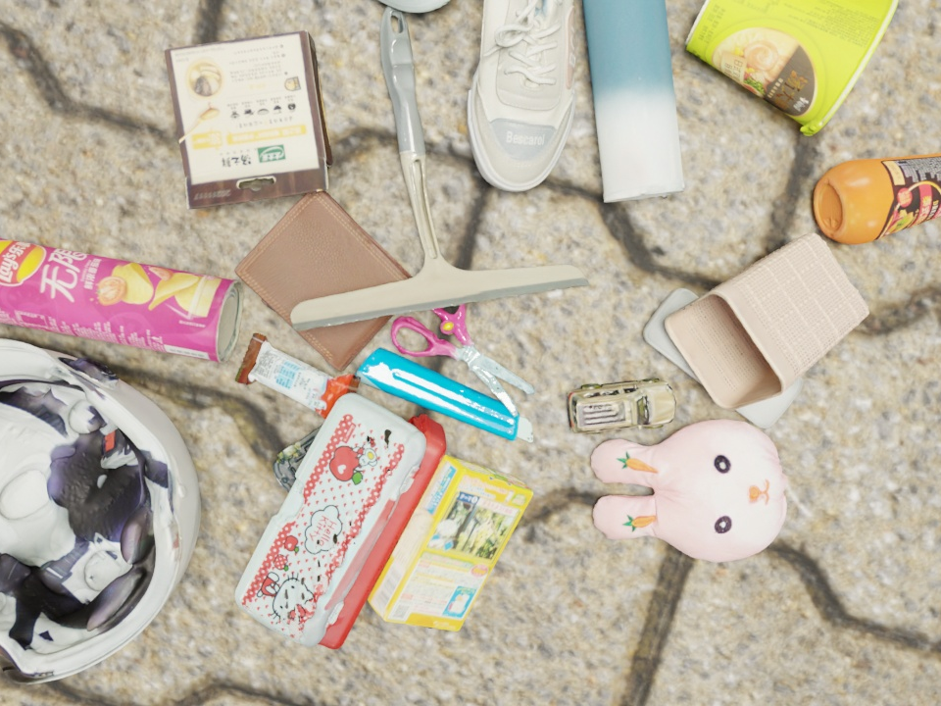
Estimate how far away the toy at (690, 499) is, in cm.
74.7
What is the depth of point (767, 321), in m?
0.649
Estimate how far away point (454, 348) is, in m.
0.738
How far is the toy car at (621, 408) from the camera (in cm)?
74.6
